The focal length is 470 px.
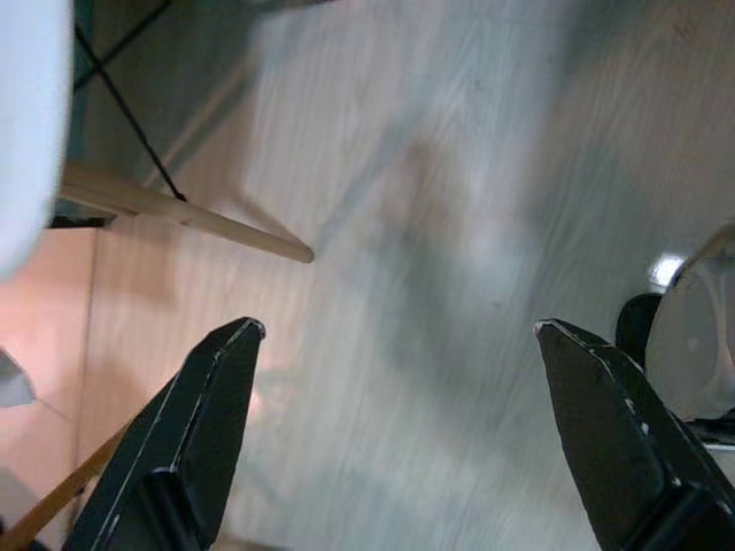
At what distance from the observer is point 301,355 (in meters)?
0.69

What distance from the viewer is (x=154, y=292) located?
80.6 cm

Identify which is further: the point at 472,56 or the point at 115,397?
the point at 115,397

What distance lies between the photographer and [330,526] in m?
0.71

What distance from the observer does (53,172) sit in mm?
318

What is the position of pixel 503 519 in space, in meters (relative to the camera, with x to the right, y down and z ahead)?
(0.171, 0.316, 0.598)

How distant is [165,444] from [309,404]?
65.6 centimetres

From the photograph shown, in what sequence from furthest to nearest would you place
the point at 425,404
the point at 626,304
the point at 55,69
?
the point at 425,404
the point at 626,304
the point at 55,69

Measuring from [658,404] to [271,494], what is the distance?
0.78 m

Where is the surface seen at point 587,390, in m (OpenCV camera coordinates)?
(0.041, 0.022, 0.088)

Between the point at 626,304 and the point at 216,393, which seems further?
the point at 626,304

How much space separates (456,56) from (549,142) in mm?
151

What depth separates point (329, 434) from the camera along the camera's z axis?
691mm

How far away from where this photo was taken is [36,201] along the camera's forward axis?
0.32 m

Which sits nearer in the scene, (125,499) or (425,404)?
(125,499)

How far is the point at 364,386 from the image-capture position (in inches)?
25.83

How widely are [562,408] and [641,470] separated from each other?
2.9 cm

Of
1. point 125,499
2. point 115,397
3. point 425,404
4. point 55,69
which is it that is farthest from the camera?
point 115,397

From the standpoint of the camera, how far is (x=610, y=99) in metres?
0.50

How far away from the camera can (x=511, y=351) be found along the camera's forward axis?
57.0 cm

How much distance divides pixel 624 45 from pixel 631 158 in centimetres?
11.7

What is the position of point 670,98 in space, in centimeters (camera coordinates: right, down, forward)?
(30.7, -18.1, 47.8)

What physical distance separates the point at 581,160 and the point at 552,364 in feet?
1.56
